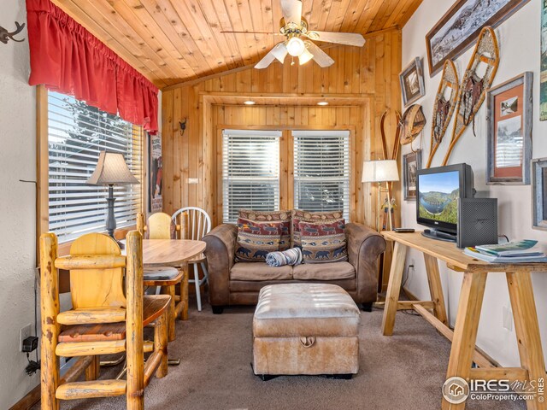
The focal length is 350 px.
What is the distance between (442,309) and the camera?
2762 mm

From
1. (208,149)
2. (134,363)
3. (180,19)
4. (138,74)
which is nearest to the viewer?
(134,363)

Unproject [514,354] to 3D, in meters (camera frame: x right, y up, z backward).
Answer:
(1.41, -0.87, -2.02)

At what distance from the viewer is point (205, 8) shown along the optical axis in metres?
2.65

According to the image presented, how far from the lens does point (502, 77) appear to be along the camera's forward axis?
212 cm

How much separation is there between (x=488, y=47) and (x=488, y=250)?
1426 mm

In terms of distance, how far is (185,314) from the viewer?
10.1 ft

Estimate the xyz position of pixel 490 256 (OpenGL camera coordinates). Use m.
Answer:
(1.01, -0.24, -1.60)

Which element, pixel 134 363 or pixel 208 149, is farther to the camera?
pixel 208 149

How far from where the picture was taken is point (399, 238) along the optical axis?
2.47 m

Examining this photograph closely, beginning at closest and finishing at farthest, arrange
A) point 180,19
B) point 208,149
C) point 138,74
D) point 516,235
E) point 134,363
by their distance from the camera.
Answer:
point 134,363 < point 516,235 < point 180,19 < point 138,74 < point 208,149

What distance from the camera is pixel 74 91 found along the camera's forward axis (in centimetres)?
224

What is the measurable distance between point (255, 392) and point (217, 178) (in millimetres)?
2829

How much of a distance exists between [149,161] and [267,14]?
6.31 ft

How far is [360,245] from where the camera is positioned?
3.27 m

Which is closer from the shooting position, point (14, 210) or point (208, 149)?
point (14, 210)

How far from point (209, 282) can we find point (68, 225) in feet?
4.32

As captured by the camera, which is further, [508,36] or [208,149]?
[208,149]

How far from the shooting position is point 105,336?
1.58 m

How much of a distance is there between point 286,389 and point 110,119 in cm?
260

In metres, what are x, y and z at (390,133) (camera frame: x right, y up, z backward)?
(1.35, 0.82, -3.98)

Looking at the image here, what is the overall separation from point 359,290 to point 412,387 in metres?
1.27

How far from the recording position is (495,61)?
2152 mm
